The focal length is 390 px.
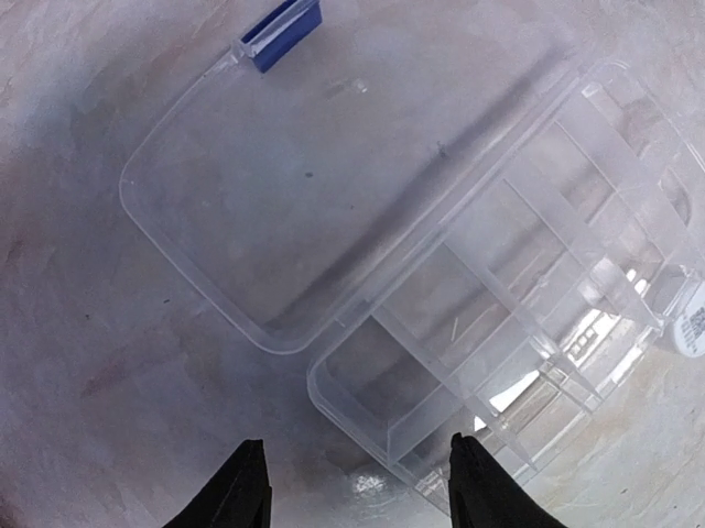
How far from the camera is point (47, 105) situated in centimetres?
11.1

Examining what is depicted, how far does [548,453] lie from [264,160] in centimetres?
12.5

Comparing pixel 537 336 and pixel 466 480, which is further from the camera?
pixel 537 336

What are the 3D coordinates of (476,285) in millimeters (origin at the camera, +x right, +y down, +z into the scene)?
(34, 6, 103)

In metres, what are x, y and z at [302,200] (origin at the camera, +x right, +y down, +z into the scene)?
(-0.014, -0.017, 0.105)

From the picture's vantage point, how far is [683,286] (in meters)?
0.10

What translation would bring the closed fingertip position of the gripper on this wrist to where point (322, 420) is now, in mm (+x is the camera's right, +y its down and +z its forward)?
(-10, -5, 13)

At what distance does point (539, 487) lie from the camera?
0.340ft

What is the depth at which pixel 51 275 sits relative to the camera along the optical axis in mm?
112

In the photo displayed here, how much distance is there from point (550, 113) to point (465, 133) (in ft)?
0.09

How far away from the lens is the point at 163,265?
10.9cm

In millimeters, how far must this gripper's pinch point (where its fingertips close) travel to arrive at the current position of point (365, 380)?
22

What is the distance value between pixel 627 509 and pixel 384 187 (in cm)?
14.9

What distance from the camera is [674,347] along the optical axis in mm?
99

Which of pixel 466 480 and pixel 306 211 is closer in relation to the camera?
pixel 466 480

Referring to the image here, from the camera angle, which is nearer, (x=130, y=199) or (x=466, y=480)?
(x=466, y=480)

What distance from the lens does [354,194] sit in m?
0.10

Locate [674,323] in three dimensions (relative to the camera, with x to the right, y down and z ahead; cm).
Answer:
(10.8, 2.0, 9.9)

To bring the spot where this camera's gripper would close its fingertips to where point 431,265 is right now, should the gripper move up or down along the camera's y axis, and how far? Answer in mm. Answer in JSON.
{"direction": "up", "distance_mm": 50}

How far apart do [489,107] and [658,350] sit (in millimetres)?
96

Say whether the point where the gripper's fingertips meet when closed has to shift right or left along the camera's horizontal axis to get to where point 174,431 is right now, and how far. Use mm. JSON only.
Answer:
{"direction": "left", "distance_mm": 60}

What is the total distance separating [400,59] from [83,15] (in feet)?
0.43

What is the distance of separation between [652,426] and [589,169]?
92 mm

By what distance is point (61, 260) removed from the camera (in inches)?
4.40

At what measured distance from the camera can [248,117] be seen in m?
0.10
